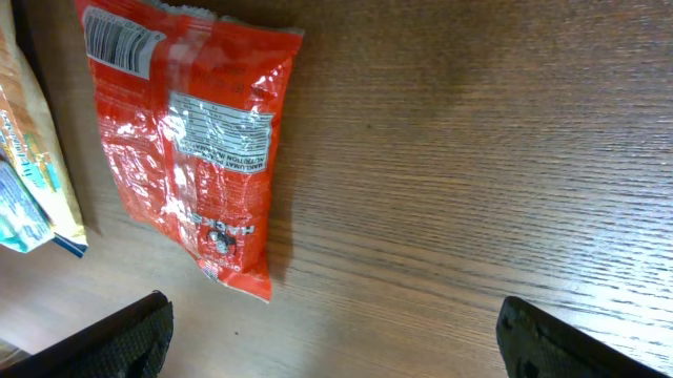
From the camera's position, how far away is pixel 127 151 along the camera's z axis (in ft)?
0.556

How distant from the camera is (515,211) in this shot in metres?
0.138

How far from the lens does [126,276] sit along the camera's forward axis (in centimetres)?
32.1

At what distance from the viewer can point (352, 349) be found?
22.6cm

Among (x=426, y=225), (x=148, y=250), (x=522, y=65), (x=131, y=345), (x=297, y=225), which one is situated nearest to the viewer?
(x=131, y=345)

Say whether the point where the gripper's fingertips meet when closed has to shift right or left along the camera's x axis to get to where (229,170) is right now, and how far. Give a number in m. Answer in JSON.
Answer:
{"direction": "left", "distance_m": 0.047}

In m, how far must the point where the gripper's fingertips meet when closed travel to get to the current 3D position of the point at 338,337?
0.147

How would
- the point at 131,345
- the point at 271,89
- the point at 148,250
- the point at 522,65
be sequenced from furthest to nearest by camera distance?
the point at 148,250 > the point at 271,89 > the point at 522,65 > the point at 131,345

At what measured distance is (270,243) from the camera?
0.211 meters

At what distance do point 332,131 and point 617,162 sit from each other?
107 mm

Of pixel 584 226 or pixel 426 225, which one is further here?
pixel 426 225

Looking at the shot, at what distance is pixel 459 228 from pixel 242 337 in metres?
0.212

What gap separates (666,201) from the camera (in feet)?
0.378

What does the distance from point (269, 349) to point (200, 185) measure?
169 mm

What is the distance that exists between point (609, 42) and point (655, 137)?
3.4 centimetres

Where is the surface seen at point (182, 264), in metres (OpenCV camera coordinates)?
(-0.119, 0.060, 0.267)

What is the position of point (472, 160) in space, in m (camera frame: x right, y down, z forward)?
(0.056, -0.011, 0.136)

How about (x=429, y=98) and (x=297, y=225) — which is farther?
(x=297, y=225)

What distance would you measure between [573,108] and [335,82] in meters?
0.087

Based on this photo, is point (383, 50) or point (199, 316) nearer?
point (383, 50)

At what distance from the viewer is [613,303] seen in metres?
0.139

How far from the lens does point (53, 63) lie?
0.219 metres

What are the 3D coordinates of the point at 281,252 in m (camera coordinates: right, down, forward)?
(-0.032, 0.040, 0.210)

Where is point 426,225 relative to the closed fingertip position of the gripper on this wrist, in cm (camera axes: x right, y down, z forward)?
(4.3, -1.8, 6.4)

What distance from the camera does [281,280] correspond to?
22.4cm

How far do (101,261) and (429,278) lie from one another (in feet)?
1.043

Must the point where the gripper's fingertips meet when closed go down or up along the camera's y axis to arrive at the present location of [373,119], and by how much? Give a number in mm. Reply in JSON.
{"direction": "up", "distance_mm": 64}
